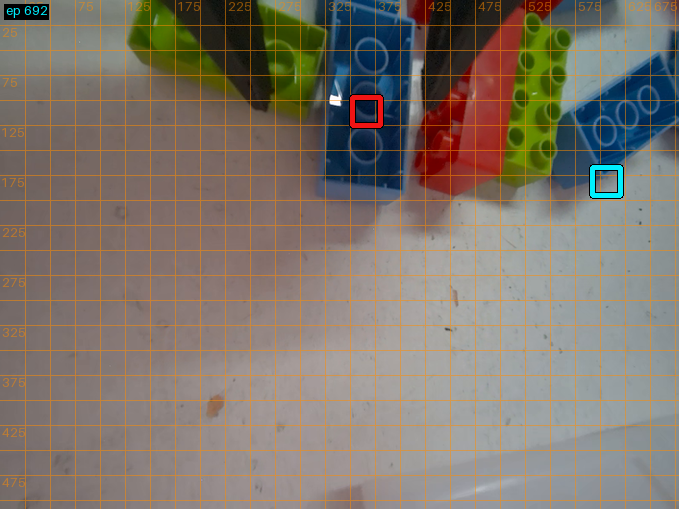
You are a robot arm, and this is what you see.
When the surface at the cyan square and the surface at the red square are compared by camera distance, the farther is the surface at the cyan square.
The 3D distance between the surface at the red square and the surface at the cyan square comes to 14 cm.
